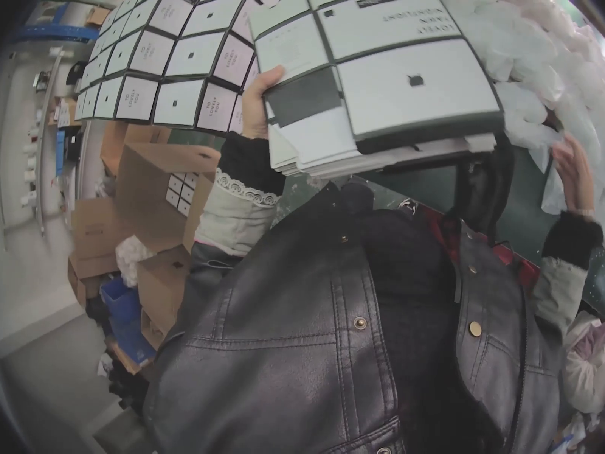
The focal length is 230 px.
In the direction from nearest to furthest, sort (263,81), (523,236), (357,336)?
1. (357,336)
2. (263,81)
3. (523,236)

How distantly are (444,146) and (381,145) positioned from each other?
8.1 cm

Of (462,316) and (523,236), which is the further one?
(523,236)

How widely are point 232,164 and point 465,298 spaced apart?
28.5cm

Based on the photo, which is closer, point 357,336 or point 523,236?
point 357,336

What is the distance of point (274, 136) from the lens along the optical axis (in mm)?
235

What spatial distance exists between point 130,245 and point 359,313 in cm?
201.6

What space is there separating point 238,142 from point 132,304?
2.24 meters

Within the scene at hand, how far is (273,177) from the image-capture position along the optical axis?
285 mm

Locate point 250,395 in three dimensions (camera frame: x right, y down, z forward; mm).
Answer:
(-35, 110, 121)

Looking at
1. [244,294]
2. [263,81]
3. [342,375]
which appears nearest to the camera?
[342,375]

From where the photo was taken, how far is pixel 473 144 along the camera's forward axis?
6.21 inches

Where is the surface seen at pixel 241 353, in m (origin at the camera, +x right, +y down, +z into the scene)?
(-0.045, 0.090, 0.147)

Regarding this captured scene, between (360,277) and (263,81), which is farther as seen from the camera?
(263,81)

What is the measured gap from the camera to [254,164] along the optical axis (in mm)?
262

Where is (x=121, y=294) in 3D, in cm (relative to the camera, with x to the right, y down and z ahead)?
(-178.8, 65.1, 170.4)

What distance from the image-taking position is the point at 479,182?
38.7 cm

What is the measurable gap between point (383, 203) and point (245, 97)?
99.8 centimetres

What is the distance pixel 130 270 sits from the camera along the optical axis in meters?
1.57

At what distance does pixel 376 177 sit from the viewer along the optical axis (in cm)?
52.7

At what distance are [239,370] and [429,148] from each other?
10.17 inches

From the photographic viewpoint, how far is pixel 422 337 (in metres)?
0.15

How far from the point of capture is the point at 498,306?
0.16 metres
